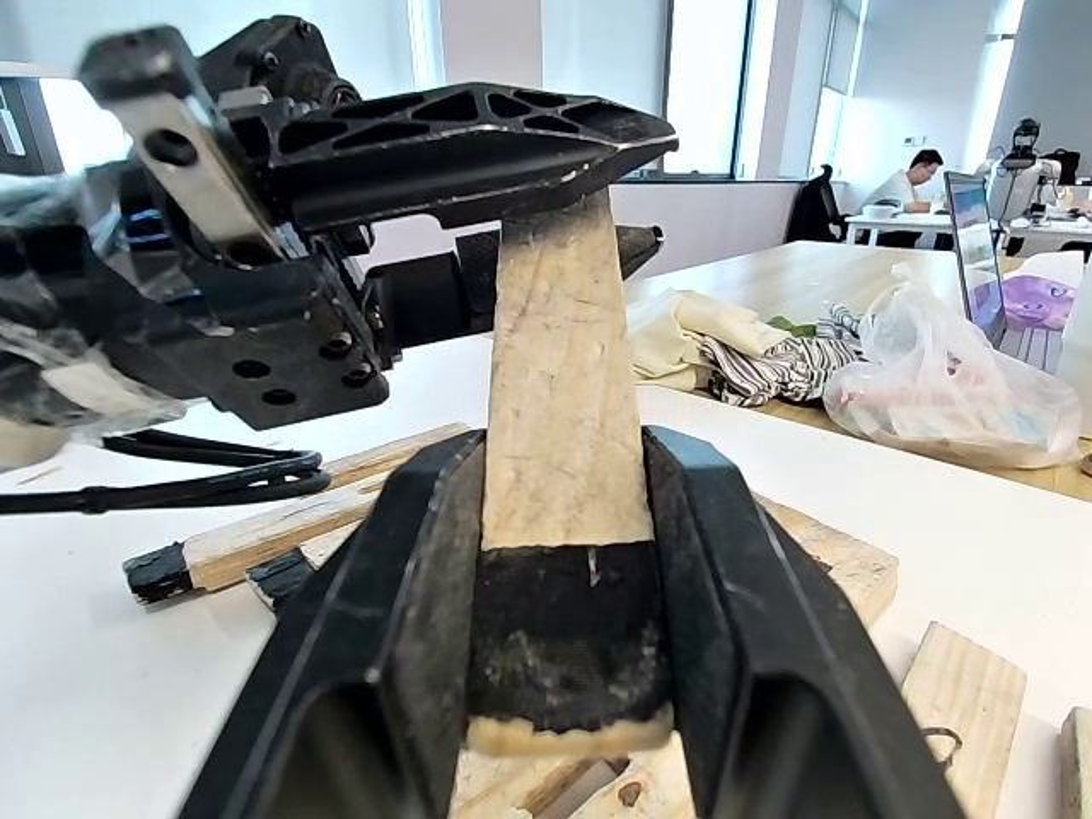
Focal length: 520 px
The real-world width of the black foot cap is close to 28 millimeters.
